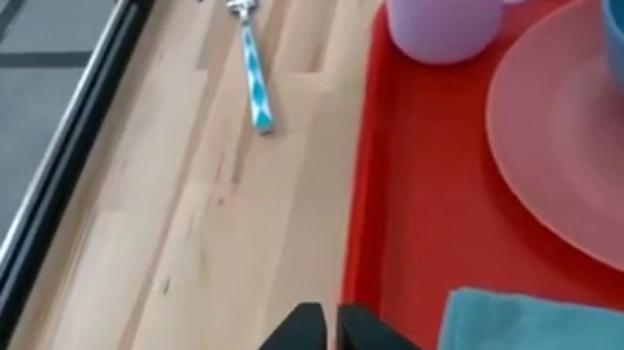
A person stands in front of the camera, facing it. Which of their hands, left or right, is farther from the teal napkin at (506, 330)?
(A) left
(B) right
B
Hooking the red tray at (445, 234) and towing it rightward across the picture would take it which way, away from the centre or toward the centre?
(A) away from the centre
(B) toward the centre
A
